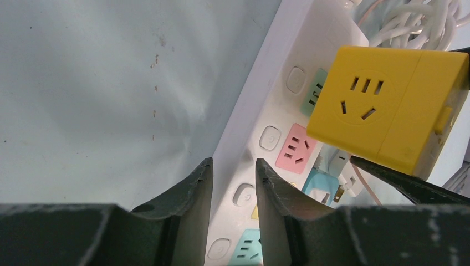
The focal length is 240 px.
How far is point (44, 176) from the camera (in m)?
0.121
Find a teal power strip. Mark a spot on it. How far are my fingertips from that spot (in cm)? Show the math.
Where the fingertips would meet: at (234, 163), depth ≈ 14.9 cm
Teal power strip: at (308, 100), depth ≈ 16.7 cm
Forward = object depth - fingertip depth = 16.7 - 14.9 = 1.8 cm
Right of the fingertips ≈ 5.2 cm
Down from the fingertips ≈ -4.2 cm
Straight-line distance = √(forward² + right² + down²) = √(1.8² + 5.2² + (-4.2)²) = 6.9 cm
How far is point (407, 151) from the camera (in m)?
0.107
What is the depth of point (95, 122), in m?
0.126
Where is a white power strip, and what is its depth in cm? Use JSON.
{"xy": [313, 27], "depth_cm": 14.9}
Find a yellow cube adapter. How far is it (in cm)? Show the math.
Location: (392, 98)
Edges: (367, 159), (411, 50)
Span in pixels = √((411 - 367)² + (159 - 50)²) = 118 px
Physical span ≈ 5.7 cm
Depth = focal length · physical span / span in pixels = 240 · 5.7 / 118 = 11.6 cm
